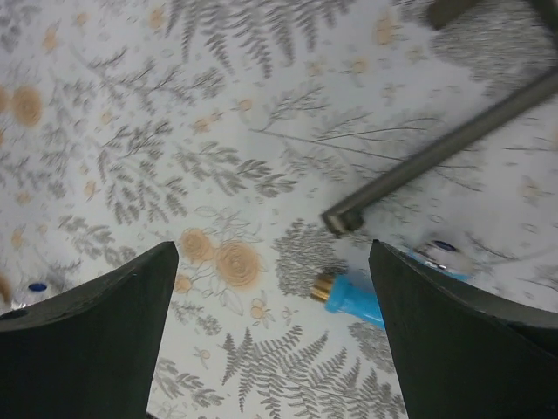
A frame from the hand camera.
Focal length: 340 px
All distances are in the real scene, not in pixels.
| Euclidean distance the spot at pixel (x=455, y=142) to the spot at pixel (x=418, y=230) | 0.065 m |
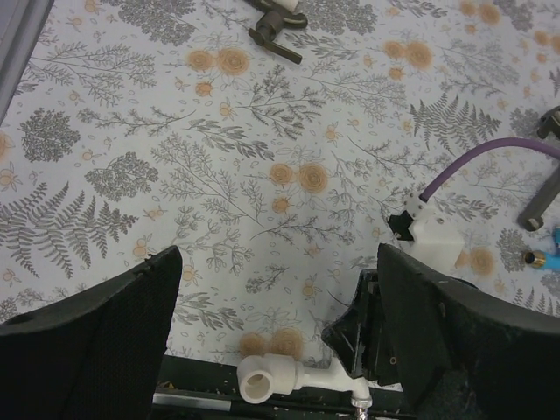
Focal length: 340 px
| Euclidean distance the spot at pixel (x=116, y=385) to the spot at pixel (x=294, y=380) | 0.293 m |
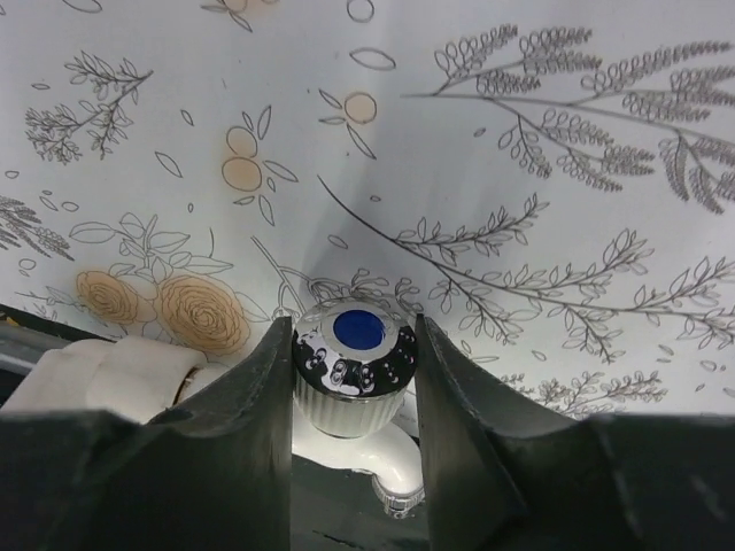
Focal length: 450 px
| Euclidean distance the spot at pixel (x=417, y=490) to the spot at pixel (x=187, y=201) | 0.136 m |
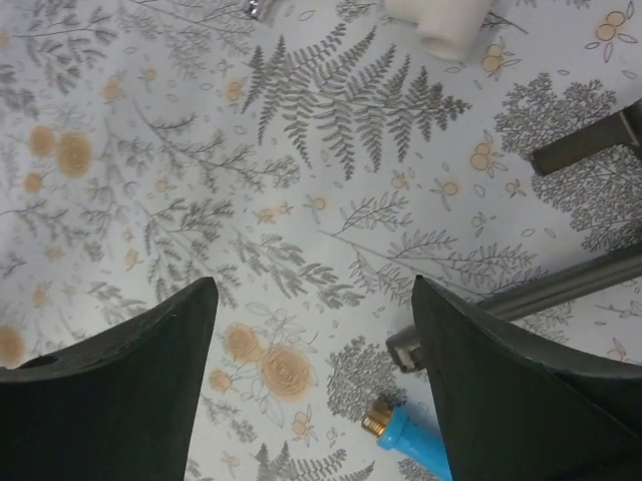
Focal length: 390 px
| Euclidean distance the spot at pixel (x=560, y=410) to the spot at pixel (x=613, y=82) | 0.236 m |
